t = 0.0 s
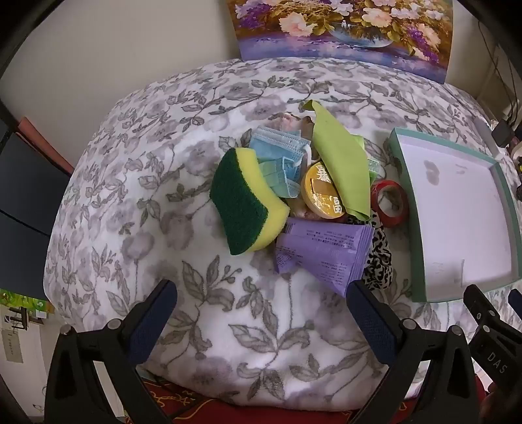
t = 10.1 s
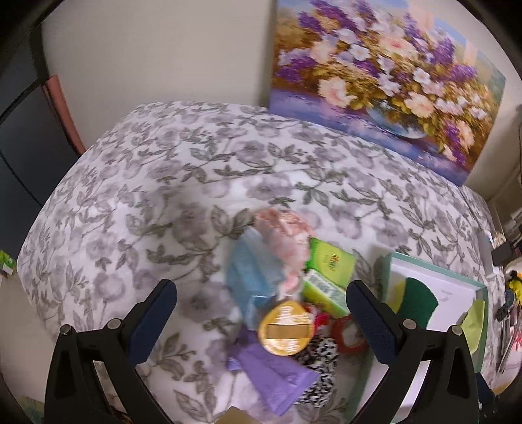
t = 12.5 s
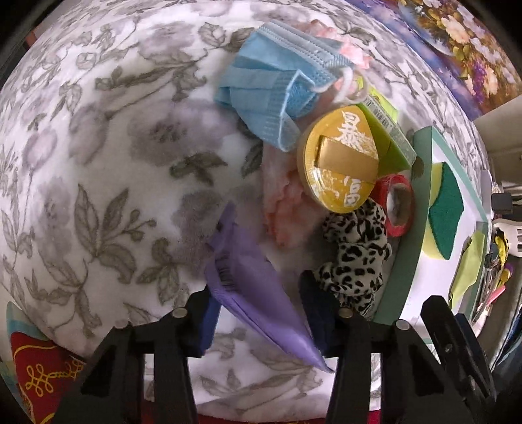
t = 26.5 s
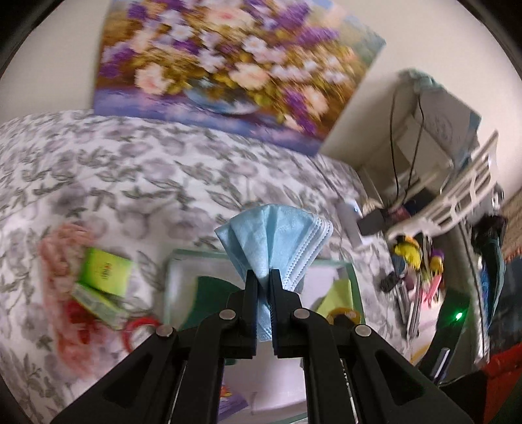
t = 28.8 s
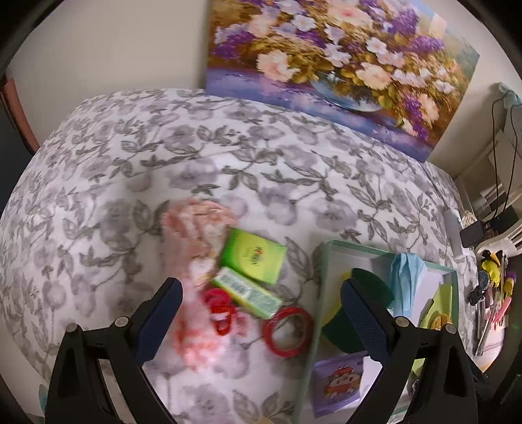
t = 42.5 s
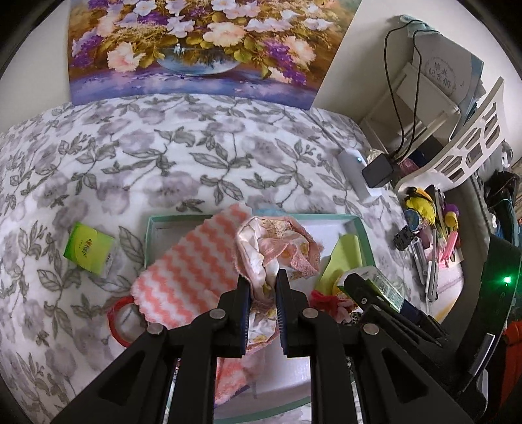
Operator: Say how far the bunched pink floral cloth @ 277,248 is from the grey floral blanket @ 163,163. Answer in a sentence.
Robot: It comes to 22.8 cm.
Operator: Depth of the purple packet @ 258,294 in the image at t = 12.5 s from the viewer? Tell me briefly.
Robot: 8.5 cm or so.
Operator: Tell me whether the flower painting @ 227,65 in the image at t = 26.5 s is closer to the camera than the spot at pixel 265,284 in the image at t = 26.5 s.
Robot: no
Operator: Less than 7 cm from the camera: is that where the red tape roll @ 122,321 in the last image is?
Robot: no
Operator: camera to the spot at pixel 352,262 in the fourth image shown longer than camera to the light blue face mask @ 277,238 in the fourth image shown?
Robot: yes
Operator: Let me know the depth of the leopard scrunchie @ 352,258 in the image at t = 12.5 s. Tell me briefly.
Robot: Depth: 10.5 cm.
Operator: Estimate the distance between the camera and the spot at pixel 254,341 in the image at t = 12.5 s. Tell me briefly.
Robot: 12.8 cm or so.
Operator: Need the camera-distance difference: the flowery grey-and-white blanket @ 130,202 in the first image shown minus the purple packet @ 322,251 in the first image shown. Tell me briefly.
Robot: Something like 12.1 cm.
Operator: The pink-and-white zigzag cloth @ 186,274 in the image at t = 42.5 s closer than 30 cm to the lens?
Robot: yes
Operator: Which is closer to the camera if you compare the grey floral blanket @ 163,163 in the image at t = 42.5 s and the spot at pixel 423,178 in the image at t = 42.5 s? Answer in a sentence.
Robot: The nearer one is the grey floral blanket @ 163,163 in the image at t = 42.5 s.
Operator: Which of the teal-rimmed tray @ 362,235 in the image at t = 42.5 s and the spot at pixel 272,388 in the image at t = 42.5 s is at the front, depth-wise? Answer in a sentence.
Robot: The spot at pixel 272,388 in the image at t = 42.5 s sits closer.
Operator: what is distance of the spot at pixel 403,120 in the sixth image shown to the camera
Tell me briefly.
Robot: Around 56.3 cm.
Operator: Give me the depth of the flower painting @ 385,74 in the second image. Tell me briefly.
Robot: Roughly 27.1 cm from the viewpoint.
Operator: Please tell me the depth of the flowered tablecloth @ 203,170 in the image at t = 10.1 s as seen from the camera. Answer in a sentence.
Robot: I'd say 33.9 cm.
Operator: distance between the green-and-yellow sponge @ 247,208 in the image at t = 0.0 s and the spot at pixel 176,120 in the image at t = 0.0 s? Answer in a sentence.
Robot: That's roughly 29.9 cm.
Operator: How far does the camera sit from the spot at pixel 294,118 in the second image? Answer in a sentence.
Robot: I'd say 43.3 cm.
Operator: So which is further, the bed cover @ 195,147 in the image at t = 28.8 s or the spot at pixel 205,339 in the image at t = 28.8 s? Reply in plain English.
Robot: Looks like the bed cover @ 195,147 in the image at t = 28.8 s.
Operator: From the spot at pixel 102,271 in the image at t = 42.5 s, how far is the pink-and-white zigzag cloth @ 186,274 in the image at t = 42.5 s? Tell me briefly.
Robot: About 9.9 cm.
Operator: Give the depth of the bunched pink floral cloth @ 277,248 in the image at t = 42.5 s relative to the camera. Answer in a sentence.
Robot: The bunched pink floral cloth @ 277,248 in the image at t = 42.5 s sits about 11.5 cm away.
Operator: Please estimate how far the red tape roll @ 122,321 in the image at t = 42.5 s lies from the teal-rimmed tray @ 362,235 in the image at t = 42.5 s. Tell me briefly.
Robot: Approximately 34.0 cm.
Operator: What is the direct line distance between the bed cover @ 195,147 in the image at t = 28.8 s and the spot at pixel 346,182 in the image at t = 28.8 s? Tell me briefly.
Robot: Somewhere around 25.6 cm.
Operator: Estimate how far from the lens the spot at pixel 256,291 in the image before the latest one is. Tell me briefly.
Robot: Around 17.3 cm.
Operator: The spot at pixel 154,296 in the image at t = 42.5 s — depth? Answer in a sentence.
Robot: Its depth is about 15.6 cm.
